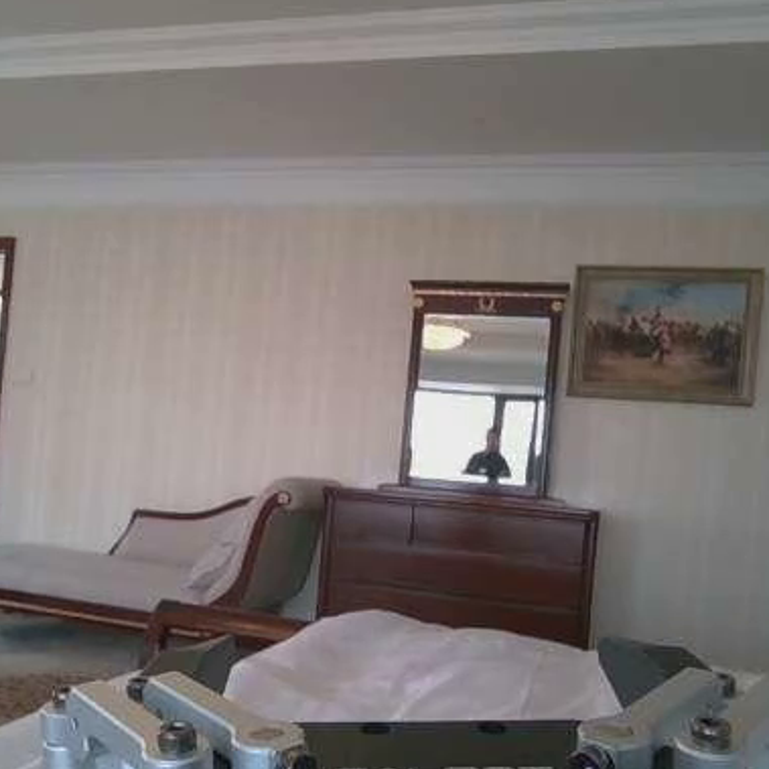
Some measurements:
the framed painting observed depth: 350cm.
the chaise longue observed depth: 327cm.
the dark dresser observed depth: 329cm.
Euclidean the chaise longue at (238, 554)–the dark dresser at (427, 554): 77cm.
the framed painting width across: 76cm.
